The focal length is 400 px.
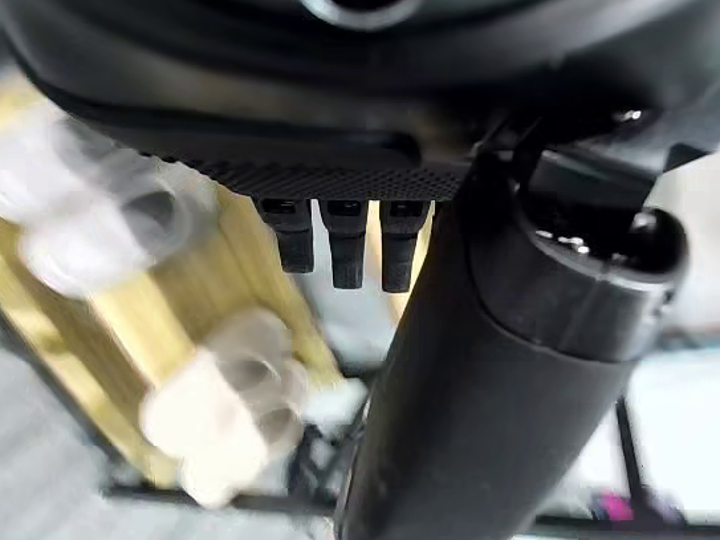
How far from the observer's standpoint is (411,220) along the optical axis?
140mm

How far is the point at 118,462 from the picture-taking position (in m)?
0.67

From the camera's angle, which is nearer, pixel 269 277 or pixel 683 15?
pixel 683 15

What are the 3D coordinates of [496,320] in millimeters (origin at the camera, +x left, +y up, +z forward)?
(-19, -7, 55)

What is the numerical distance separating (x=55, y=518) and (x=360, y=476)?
0.72m

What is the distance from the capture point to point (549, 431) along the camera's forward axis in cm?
6.0

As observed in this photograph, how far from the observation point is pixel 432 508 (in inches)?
2.91

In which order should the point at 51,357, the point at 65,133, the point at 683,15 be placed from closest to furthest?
the point at 683,15 < the point at 65,133 < the point at 51,357

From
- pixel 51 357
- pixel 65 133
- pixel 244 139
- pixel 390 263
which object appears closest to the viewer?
pixel 244 139

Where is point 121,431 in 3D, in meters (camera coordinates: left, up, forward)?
(0.343, -0.234, 0.600)

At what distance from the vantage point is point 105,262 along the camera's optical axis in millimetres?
442

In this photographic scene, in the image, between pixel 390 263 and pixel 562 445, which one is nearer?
pixel 562 445

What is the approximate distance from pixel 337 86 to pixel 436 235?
0.03m

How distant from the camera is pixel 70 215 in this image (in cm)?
42.0

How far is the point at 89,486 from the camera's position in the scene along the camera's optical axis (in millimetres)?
629

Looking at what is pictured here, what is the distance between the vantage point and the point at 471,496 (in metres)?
0.07

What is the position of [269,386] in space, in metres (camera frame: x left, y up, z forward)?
(0.122, -0.160, 0.557)

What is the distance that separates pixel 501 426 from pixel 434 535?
0.03 m

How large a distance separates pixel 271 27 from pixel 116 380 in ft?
2.25

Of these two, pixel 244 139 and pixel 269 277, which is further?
pixel 269 277

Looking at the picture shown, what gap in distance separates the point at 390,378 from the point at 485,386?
0.79 inches

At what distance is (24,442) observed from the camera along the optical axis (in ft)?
1.89

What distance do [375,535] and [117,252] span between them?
45.9 centimetres
